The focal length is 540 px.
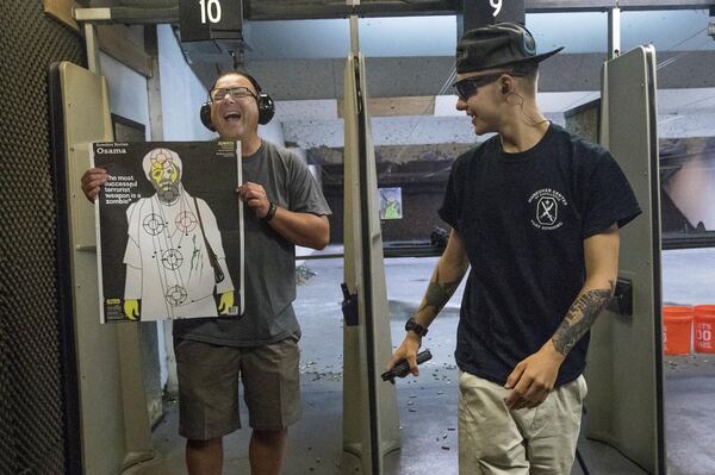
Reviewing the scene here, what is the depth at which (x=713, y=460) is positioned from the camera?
222 centimetres

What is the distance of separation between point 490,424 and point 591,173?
55cm

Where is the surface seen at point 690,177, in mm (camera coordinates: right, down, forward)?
(5441, -973, 8875)

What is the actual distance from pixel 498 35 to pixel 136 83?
84.5 inches

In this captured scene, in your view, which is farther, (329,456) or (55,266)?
(329,456)

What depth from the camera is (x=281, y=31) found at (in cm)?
346

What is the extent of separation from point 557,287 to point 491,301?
0.14 m

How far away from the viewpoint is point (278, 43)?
356 centimetres

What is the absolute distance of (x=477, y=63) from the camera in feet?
3.55

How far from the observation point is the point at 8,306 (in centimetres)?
167

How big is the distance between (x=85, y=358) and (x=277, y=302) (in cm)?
88

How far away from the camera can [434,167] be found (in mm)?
8242

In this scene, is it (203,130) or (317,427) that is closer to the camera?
(317,427)

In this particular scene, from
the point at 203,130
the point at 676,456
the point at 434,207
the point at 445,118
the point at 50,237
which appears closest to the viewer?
the point at 50,237

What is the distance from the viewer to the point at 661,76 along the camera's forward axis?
516cm

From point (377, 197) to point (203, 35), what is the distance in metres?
0.91

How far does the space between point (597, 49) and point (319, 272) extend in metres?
5.22

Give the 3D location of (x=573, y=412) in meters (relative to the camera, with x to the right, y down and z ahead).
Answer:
(0.46, 0.37, 1.15)

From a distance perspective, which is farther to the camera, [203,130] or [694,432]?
[203,130]

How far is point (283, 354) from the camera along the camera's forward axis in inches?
61.7

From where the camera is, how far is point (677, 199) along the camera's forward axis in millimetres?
9094

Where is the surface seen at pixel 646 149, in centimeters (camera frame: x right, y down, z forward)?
(105, -32, 198)

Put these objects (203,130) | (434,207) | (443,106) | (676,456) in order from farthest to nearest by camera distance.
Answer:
(434,207), (443,106), (203,130), (676,456)
